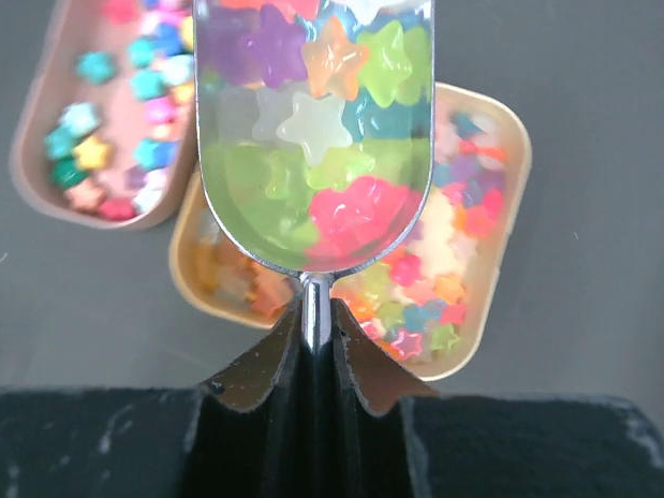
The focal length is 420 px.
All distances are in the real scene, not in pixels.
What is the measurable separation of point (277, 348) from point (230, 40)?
2.82 inches

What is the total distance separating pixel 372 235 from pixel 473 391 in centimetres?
24.8

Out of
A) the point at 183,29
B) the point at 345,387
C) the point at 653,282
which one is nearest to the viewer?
the point at 345,387

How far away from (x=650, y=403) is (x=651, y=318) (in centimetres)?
6.3

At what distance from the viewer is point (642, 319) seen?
0.317 m

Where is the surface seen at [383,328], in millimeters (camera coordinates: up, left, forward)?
(-56, -36, 294)

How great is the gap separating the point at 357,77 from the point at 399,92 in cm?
1.0

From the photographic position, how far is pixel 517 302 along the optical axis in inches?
12.40

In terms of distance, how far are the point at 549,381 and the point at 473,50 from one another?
25.9 centimetres

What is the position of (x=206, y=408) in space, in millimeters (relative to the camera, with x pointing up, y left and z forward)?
(-14, 11, 35)

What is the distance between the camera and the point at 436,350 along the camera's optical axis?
0.953 feet

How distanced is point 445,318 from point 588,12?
269 millimetres

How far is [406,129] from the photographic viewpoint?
0.324 feet

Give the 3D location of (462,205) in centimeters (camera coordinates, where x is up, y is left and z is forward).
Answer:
(3.1, -9.5, 30.4)

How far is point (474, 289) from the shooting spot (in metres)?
0.297

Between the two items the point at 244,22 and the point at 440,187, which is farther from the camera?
the point at 440,187

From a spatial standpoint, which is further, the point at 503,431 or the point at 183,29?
the point at 183,29

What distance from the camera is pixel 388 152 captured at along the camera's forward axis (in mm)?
101

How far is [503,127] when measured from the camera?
11.54 inches

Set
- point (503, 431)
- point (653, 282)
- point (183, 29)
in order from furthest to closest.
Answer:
point (653, 282) > point (183, 29) > point (503, 431)

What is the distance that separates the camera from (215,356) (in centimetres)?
30.4

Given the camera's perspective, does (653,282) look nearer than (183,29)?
No

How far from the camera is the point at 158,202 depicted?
269 millimetres
